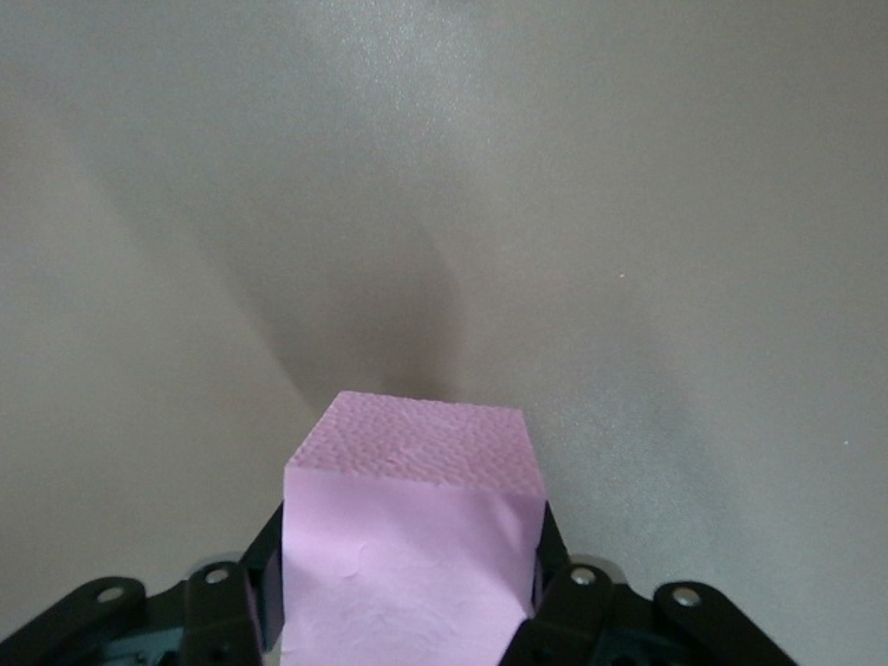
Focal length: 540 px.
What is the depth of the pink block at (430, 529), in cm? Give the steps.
Actual size ≈ 6.0 cm
Edge pixels: (283, 528), (538, 531)
Size in the image = √((538 − 283)² + (531 − 528)²) = 255 px
Depth = focal length × actual size / size in the image = 540 × 6.0 / 255 = 12.7 cm
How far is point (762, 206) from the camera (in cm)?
21.6
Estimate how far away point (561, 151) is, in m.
0.214
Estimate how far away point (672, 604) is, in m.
0.104
